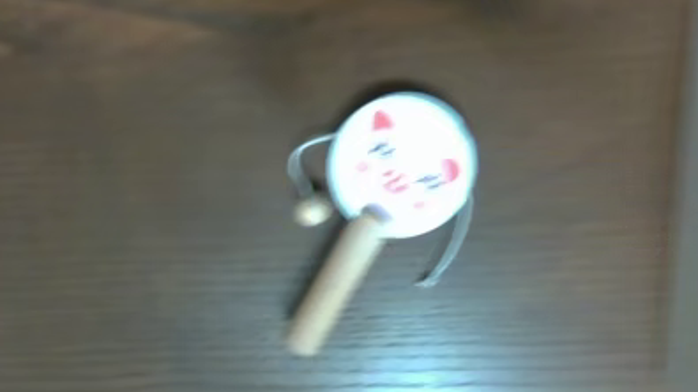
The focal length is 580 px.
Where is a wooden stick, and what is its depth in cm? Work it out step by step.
Pixel: (334, 286)
Edges: (295, 352), (376, 215)
Span in pixels = sqrt((376 - 295)^2 + (352 - 215)^2) = 159 px
True span: about 6.1 cm
Distance = focal length * true span / span in pixels = 580 * 6.1 / 159 = 22.3 cm
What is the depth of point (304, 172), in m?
0.213
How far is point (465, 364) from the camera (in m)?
0.232
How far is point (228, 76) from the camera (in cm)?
20.4
